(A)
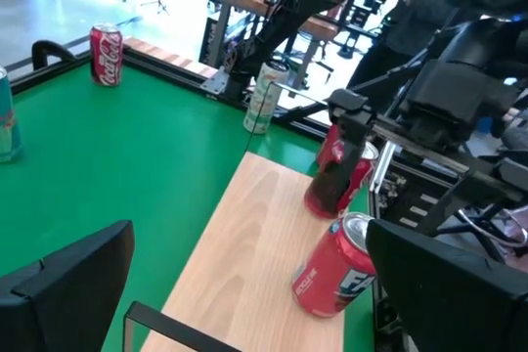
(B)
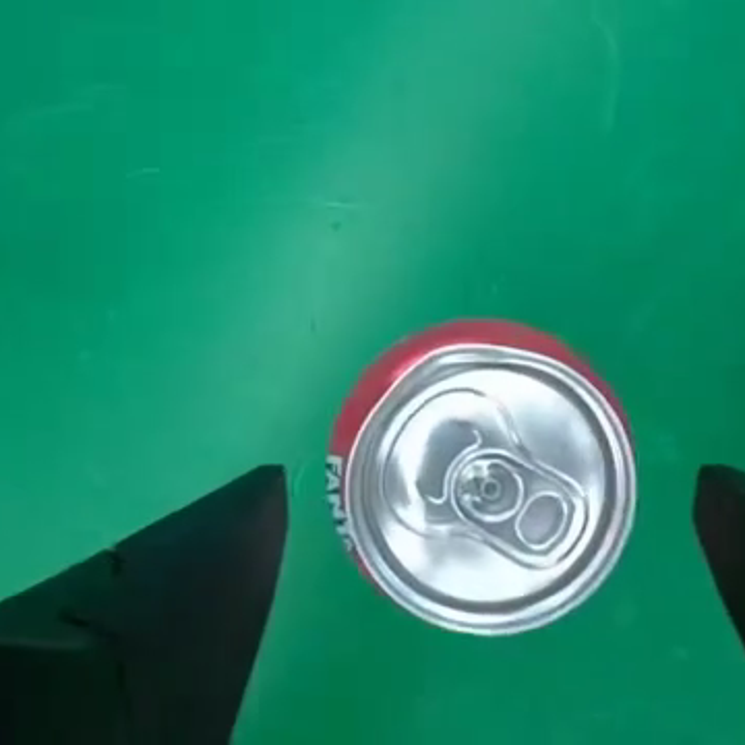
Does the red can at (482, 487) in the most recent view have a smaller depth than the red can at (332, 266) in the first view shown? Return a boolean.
True

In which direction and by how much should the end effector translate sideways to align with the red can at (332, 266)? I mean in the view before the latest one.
Right: 0.099 m

